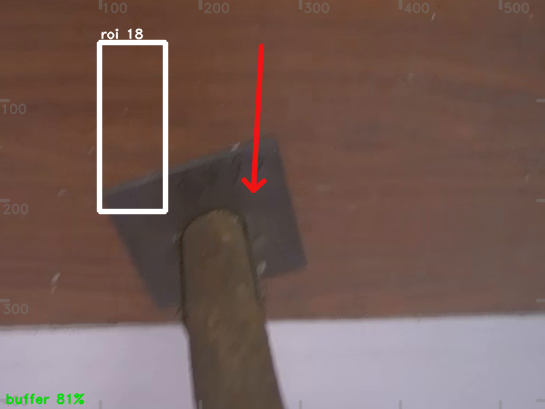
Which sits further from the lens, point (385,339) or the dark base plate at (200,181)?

In terms of distance to the camera, between the dark base plate at (200,181) and point (385,339) the larger belongs to point (385,339).

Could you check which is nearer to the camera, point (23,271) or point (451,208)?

Between point (23,271) and point (451,208), the lens is nearest to point (23,271).

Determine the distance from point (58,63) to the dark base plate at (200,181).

Measured point to point, point (58,63) and the dark base plate at (200,181) are 13.1 cm apart.

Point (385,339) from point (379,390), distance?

A string stretched from point (385,339) to point (379,390) would measure 5.0 cm.

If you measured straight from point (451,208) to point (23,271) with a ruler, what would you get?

The distance of point (451,208) from point (23,271) is about 37.2 cm.

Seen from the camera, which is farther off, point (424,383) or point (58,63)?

Between point (58,63) and point (424,383), the one that lies farther from the camera is point (424,383).

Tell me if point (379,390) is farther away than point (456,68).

yes

